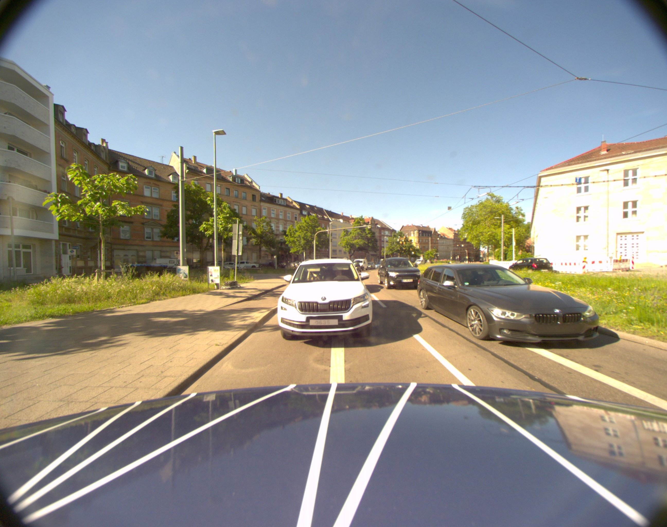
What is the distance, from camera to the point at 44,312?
702 cm

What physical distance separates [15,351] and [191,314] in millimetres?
3378

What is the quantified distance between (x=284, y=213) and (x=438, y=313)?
60.4 meters

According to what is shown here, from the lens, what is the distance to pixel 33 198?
21.3m

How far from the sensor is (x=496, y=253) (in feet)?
141

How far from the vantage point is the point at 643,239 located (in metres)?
25.5

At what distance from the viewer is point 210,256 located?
155 ft

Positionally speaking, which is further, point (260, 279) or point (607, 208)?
point (607, 208)

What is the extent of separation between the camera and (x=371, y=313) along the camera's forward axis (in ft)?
14.6

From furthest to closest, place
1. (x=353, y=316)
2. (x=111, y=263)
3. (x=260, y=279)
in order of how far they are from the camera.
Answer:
(x=111, y=263) > (x=260, y=279) > (x=353, y=316)

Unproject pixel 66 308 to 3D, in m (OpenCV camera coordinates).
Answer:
(-8.65, 1.35, 7.56)

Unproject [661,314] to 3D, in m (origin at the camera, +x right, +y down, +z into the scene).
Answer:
(7.40, 1.09, 5.30)

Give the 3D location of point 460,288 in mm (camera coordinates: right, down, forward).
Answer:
(3172, 569, 5917)

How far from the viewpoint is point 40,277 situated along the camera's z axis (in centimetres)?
2159

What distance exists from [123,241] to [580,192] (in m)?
66.6

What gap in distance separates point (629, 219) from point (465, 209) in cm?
3757

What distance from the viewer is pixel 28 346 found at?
14.4 ft

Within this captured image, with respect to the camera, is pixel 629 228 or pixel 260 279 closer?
pixel 260 279

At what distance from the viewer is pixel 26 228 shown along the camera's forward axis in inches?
814

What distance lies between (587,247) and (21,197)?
58.6 meters

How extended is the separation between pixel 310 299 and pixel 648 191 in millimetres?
41090

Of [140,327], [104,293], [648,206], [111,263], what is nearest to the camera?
[140,327]
